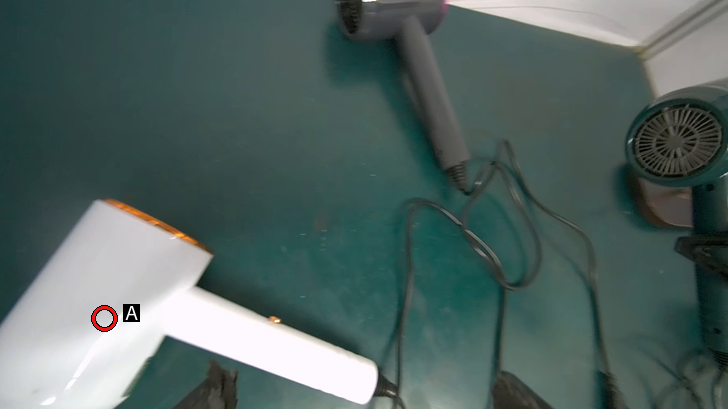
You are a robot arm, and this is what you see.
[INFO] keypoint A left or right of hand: left
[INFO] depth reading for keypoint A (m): 0.148
